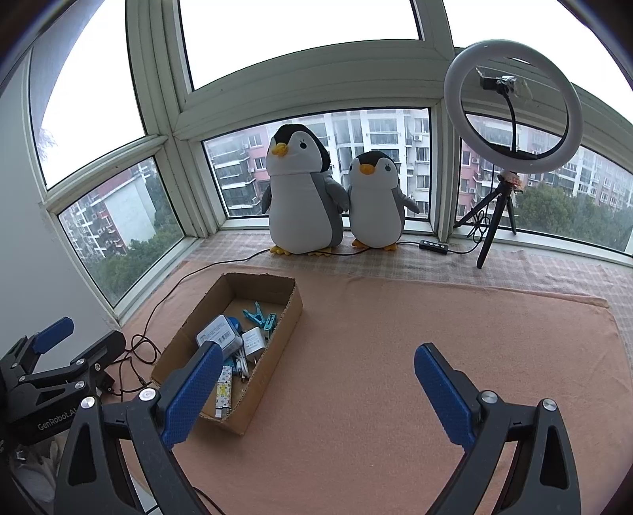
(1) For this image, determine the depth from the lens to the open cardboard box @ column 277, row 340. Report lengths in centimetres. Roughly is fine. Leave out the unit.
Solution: 35
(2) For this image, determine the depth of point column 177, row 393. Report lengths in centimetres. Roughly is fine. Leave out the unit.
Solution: 7
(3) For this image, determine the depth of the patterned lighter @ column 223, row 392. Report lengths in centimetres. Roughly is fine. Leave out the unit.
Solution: 31
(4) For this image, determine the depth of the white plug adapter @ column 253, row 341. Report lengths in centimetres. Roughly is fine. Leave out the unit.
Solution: 37
